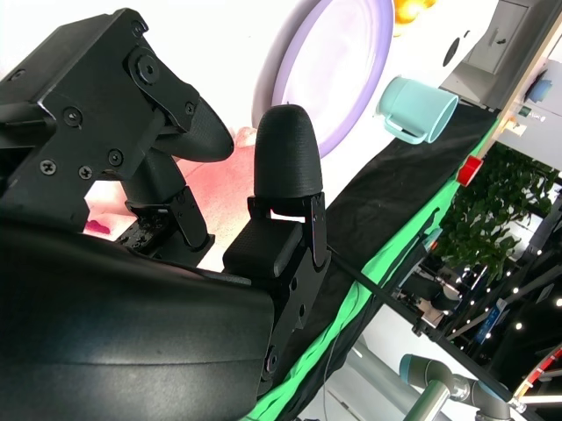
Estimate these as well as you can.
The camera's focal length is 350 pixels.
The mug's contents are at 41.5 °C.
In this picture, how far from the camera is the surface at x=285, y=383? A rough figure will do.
83 cm
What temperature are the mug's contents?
41.5 °C
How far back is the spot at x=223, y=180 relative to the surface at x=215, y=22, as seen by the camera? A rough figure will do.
9 cm
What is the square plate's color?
The plate is round, not square, and it is pale purple.
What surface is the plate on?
A white tabletop
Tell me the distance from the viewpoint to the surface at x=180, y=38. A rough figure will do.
22 cm
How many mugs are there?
One
